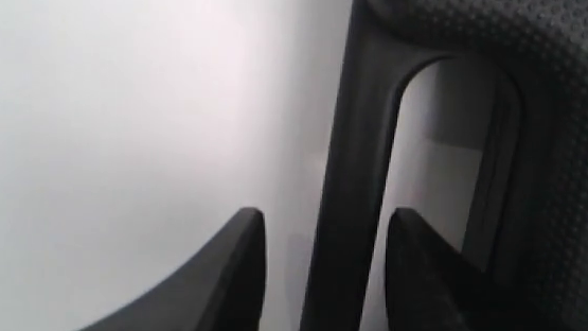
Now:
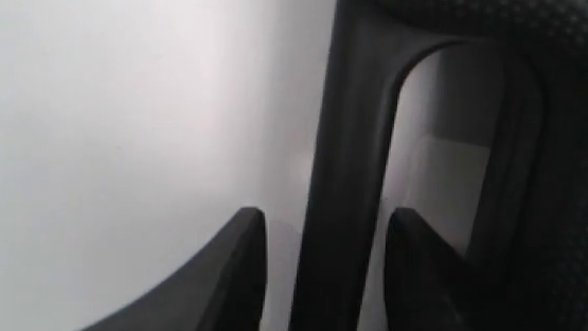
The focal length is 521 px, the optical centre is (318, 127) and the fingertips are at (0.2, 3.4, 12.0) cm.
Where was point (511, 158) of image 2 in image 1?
[497, 157]
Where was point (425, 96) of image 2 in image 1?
[424, 103]
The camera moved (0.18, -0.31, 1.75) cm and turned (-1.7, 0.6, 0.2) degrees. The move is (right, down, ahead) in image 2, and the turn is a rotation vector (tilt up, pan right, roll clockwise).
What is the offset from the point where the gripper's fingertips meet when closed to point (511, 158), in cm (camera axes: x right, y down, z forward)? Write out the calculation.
Same point in image 1: (497, 157)
Lens distortion: small
Without the rotation = (497, 157) rotated by (1.7, -0.6, -0.2) degrees = (491, 141)
Disparity in x = 491 - 511 = -20 px
Pixels from centre = 491 - 318 = 173 px
Depth = (focal length · move right - pixels from centre · move ahead) / disparity = (521 · 0.18 - 173 · 1.75) / (-20) = (93.78 - 302.75) / (-20) = -208.97 / (-20) = 10.4 cm
Right of the camera = (x - centre x) · depth / focal length = (511 - 318) · 10.4 / 521 = 3.9 cm
Down from the camera = (y - centre y) · depth / focal length = (158 - 127) · 10.4 / 521 = 0.6 cm
Offset = (right, down, depth) - fingertips = (3.9, 0.6, 10.4) - (0.2, 3.4, 12.0) = (3.7, -2.8, -1.6) cm
Between the fingers? no
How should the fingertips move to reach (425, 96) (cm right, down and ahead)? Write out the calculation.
Same point in image 1: (424, 103)
Lens distortion: small
Without the rotation = (424, 103) rotated by (1.7, -0.6, -0.2) degrees = (418, 87)
Disparity in y = 87 - 96 = -9 px, too small to triangulate
Estimated depth ≈ 13.4 cm
Right of the camera = (x - centre x) · depth / focal length = (425 - 318) · 13.4 / 521 = 2.8 cm
Down from the camera = (y - centre y) · depth / focal length = (96 - 127) · 13.4 / 521 = -0.8 cm
Offset = (right, down, depth) - fingertips = (2.8, -0.8, 13.4) - (0.2, 3.4, 12.0) = (2.6, -4.2, 1.4) cm
Between the fingers? no
